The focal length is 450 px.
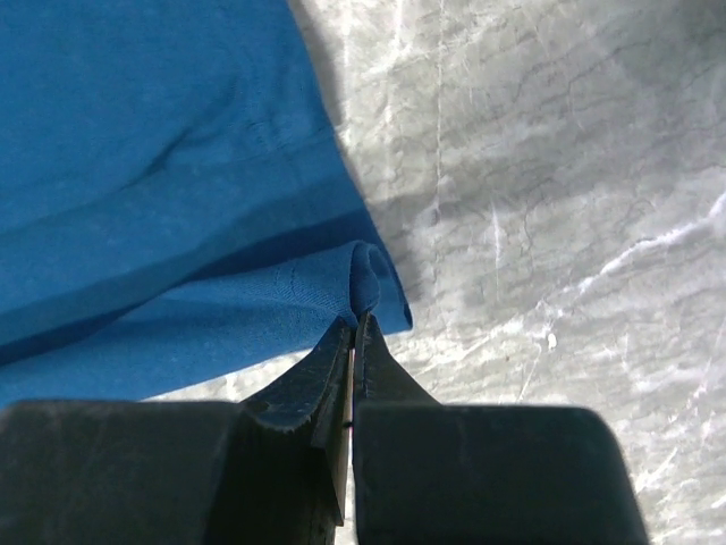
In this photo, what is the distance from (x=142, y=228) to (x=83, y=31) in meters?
0.074

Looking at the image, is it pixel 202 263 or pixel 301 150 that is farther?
pixel 202 263

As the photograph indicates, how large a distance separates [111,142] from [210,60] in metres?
0.051

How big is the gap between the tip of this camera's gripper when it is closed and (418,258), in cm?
5.0

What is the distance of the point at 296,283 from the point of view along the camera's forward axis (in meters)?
0.156

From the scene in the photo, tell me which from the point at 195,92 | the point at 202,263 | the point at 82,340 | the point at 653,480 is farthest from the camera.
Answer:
the point at 653,480

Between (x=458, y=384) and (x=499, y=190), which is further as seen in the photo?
(x=458, y=384)

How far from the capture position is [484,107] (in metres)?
0.153

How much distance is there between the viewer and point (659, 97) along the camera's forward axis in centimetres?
14.6

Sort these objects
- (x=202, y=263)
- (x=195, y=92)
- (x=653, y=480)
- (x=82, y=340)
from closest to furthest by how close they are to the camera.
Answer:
(x=195, y=92)
(x=202, y=263)
(x=82, y=340)
(x=653, y=480)

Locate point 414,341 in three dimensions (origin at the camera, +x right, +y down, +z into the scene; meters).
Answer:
(0.020, 0.033, 0.208)

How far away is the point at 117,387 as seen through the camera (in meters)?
0.219

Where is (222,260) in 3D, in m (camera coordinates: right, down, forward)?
(-0.064, -0.004, 0.192)

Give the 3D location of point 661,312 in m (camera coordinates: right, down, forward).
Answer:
(0.123, 0.018, 0.187)

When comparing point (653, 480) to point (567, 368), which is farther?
point (653, 480)

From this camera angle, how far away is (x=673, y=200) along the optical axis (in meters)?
0.163

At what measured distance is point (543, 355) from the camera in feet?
0.673

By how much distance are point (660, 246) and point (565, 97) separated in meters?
0.072

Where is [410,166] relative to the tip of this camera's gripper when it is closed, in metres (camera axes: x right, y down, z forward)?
(0.019, -0.057, 0.017)

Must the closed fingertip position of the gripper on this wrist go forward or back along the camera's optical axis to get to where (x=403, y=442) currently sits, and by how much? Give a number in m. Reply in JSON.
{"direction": "back", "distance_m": 0.117}

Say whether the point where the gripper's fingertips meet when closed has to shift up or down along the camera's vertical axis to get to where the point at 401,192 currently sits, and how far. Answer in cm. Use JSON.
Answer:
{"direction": "up", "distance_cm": 4.8}

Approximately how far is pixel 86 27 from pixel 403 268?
14.1 centimetres

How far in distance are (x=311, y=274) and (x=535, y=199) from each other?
89 mm

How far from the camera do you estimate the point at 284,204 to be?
176 mm

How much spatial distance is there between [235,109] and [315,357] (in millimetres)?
97

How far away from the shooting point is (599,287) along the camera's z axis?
0.604ft

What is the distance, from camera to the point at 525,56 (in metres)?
0.144
